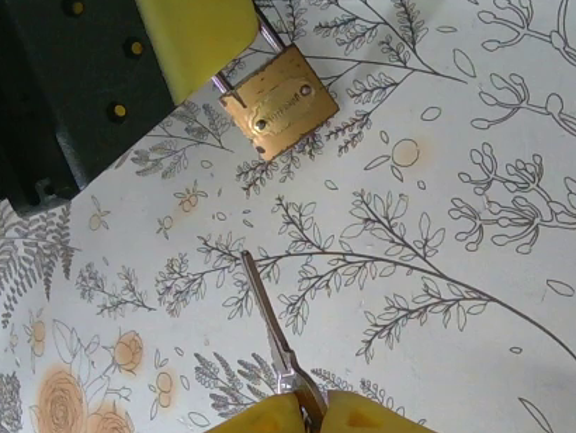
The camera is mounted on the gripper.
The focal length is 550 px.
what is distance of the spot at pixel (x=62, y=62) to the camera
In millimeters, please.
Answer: approximately 142 millimeters
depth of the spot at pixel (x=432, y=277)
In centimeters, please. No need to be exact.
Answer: approximately 16 centimeters
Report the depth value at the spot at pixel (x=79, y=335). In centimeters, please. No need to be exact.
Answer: approximately 26 centimeters
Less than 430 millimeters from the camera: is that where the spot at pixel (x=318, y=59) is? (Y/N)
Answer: Y
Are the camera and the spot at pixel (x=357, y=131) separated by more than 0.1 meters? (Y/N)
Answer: Y
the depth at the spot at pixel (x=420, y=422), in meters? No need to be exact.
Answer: approximately 0.15 meters
